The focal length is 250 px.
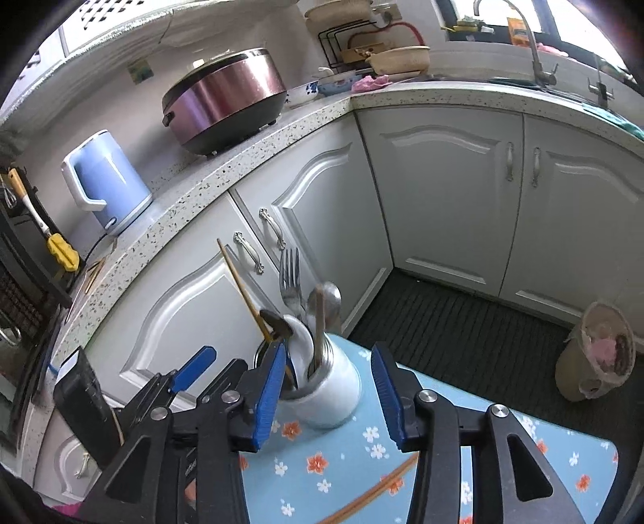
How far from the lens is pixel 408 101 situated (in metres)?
0.447

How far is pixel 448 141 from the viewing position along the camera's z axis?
0.488m

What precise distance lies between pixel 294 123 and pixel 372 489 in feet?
2.048

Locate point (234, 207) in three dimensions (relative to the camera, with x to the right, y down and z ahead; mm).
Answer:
(-167, -145, 421)

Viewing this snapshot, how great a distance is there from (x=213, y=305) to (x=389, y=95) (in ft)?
2.058

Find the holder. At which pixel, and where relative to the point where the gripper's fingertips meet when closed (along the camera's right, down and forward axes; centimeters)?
(332, 389), offset (0.7, 6.7, 10.4)

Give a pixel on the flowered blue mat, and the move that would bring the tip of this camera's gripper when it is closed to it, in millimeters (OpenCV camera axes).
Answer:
(346,456), offset (27, 179, 132)

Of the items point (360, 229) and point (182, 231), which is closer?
point (182, 231)

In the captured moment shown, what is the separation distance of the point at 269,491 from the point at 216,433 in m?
0.308

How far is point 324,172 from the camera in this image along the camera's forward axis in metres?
0.570

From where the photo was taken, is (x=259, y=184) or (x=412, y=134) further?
(x=412, y=134)

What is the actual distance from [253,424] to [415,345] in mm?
862

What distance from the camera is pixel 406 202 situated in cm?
74.1

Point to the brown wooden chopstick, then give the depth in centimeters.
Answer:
[374,490], 21.6 centimeters

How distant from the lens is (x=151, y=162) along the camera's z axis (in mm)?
582

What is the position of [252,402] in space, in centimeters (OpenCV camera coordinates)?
(-2.5, 4.0, 7.6)

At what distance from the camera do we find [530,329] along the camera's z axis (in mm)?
683

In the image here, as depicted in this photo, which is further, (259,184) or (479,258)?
(479,258)

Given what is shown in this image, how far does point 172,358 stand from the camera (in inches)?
15.55

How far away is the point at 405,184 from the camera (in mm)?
686
